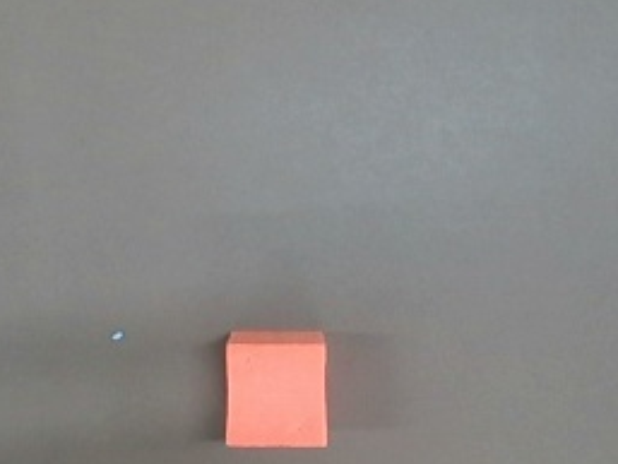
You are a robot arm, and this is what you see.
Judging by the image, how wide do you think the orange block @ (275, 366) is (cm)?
5.7 cm

